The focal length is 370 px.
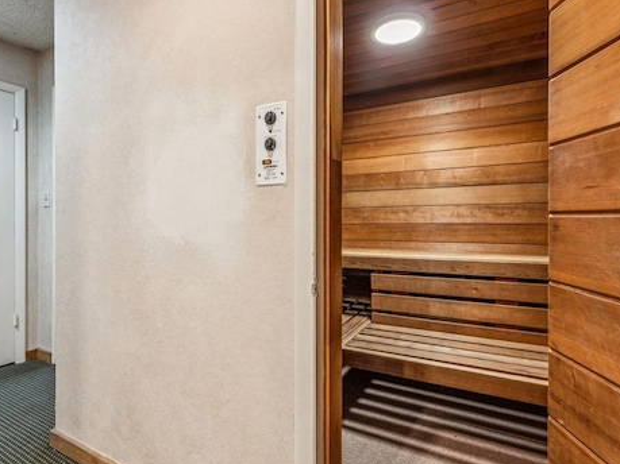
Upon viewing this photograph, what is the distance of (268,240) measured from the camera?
44.9 inches

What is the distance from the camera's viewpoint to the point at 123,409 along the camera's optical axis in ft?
5.06

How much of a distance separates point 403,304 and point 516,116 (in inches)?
58.4

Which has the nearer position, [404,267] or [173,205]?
[173,205]

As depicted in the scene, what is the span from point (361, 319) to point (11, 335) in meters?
2.70

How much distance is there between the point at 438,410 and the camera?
2262mm

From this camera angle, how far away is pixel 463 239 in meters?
2.65

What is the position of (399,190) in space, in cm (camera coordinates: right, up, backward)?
(70, 33, -288)

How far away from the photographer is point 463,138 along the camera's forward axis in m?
2.64

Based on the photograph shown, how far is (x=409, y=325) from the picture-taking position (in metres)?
2.35

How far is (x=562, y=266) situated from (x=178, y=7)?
4.93 feet

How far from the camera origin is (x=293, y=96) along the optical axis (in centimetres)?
107

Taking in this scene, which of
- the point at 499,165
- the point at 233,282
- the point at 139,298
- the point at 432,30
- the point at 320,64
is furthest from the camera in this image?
the point at 499,165

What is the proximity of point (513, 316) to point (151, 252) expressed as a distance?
6.31ft

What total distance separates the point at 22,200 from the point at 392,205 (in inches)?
115

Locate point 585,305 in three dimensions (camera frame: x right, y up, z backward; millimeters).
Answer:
(644, -171, -873)

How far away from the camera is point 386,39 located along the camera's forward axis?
84.1 inches

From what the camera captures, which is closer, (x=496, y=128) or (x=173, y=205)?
(x=173, y=205)

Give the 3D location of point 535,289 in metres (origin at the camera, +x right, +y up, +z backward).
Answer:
(1.25, -0.31, -2.06)

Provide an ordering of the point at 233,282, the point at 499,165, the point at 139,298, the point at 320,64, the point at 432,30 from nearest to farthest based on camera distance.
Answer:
the point at 320,64
the point at 233,282
the point at 139,298
the point at 432,30
the point at 499,165

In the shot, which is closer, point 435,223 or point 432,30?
point 432,30

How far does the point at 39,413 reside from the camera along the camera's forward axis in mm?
2169

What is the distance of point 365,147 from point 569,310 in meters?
2.32
